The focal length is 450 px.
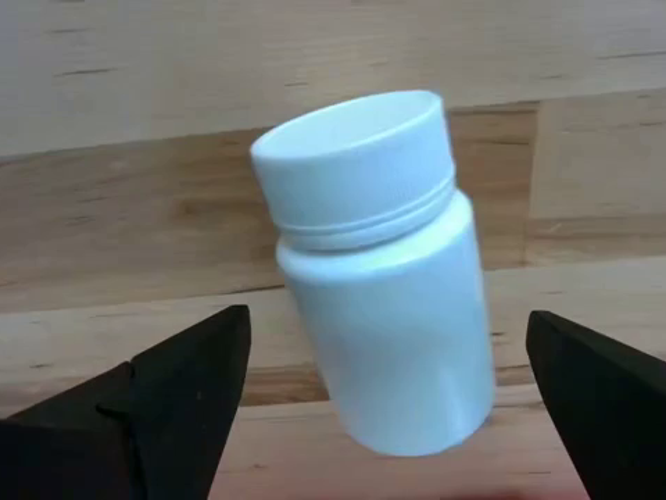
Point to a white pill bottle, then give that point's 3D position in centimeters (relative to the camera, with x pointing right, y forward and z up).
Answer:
(379, 290), at (0.8, 7.8, -0.7)

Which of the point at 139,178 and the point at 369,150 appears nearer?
the point at 369,150

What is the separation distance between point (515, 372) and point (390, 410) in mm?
66

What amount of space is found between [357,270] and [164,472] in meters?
0.04

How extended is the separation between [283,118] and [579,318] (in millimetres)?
100

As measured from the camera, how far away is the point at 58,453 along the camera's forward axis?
0.05 m

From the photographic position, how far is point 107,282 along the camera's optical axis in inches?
4.89

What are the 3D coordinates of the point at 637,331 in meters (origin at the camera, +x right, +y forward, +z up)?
(0.091, 0.129, -0.024)

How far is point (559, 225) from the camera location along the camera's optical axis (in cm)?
11.3

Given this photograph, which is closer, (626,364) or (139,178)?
(626,364)

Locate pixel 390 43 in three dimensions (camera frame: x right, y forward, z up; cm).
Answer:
(1.2, 9.3, 4.3)

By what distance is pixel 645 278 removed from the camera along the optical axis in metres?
0.12

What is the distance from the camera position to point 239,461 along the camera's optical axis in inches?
6.33

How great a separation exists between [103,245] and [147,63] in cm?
4.8

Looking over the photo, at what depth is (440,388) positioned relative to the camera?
8.8cm

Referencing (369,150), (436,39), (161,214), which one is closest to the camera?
(369,150)

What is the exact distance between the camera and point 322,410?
5.79 inches

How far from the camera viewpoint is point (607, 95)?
0.10 metres
